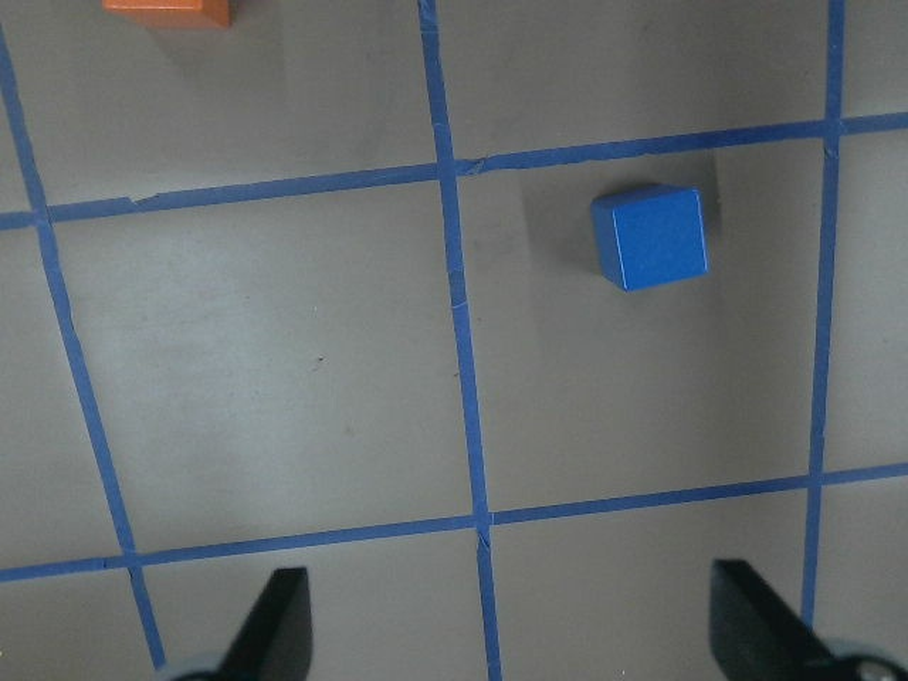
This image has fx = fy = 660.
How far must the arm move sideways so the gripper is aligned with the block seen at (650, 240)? right by 9.4 centimeters
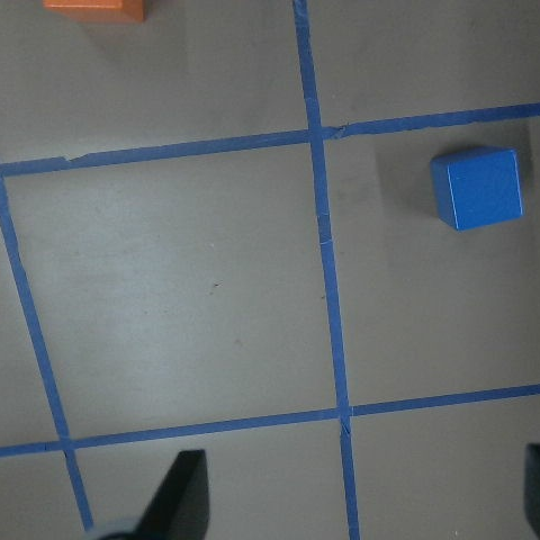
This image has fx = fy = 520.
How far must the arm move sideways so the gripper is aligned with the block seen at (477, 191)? right by 9.5 centimeters
